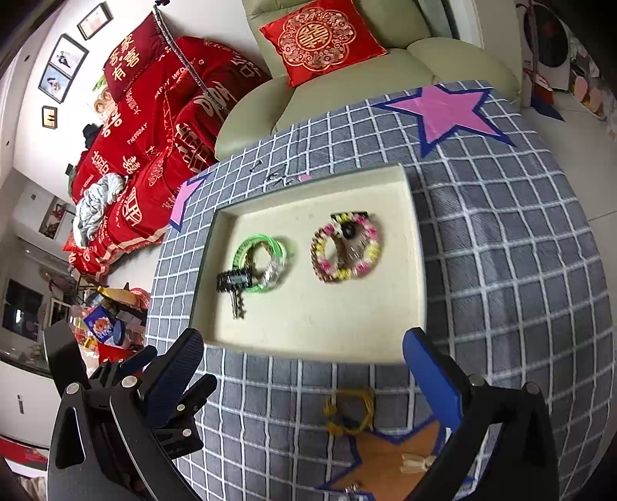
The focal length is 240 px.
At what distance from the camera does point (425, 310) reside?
0.581ft

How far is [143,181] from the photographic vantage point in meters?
1.115

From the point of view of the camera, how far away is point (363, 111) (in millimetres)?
345

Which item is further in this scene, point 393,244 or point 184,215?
point 184,215

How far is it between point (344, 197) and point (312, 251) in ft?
0.303

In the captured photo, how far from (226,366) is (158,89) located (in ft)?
5.443

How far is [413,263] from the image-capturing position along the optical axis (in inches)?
8.85

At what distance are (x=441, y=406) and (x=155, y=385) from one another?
0.345 feet

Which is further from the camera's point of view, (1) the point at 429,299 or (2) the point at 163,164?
(2) the point at 163,164

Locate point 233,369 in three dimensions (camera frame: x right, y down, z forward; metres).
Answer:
(-0.090, 0.140, 0.280)

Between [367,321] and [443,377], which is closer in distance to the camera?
[443,377]

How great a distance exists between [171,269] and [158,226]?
3.772 ft

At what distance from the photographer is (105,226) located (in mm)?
1379

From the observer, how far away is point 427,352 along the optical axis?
83 millimetres

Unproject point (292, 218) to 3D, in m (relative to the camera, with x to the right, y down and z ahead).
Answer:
(-0.013, -0.061, 0.321)

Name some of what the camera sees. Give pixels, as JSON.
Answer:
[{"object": "yellow cord bracelet", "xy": [349, 410]}]

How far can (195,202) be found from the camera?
1.596 ft

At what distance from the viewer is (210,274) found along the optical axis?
343mm
